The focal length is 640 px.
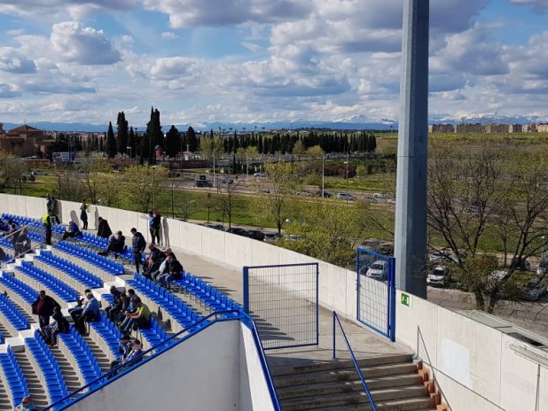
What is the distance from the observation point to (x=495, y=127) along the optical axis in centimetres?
4164

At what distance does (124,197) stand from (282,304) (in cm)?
4245

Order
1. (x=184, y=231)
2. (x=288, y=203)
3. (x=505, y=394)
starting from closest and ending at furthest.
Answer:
1. (x=505, y=394)
2. (x=184, y=231)
3. (x=288, y=203)

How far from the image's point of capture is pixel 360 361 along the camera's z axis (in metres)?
10.8

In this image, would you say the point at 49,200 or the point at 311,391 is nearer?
the point at 311,391

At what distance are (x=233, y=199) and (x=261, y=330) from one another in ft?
196

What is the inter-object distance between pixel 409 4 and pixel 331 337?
23.2 feet

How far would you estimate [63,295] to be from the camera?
17777 mm

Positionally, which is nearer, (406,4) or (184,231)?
(406,4)

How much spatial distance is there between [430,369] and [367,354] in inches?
43.9

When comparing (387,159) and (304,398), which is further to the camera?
(387,159)

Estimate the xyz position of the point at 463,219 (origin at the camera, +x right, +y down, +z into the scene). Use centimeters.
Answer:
(680, 50, 2290)

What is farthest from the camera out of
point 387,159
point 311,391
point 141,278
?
point 387,159

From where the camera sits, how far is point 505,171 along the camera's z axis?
21932 mm

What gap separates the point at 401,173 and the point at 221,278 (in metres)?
5.62

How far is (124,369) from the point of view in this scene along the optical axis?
423 inches

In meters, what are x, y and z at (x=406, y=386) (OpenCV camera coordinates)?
(2.21, 3.02, 10.53)

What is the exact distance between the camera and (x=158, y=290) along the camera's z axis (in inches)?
588

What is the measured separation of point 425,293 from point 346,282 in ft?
7.93

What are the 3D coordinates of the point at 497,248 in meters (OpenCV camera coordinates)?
(11.65, 2.25, 33.06)

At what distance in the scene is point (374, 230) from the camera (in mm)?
32536

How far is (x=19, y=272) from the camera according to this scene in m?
21.2

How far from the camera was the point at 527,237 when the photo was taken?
913 inches
